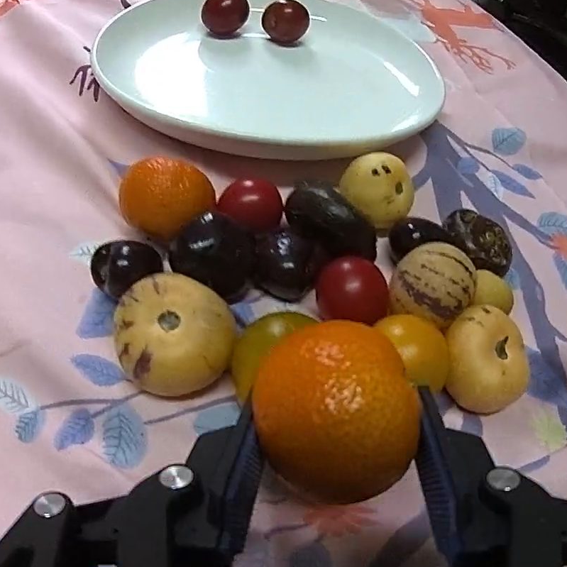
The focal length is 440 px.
breadth of the orange seen at 336,409 - 38 mm
the white plate distance from lens - 310 mm
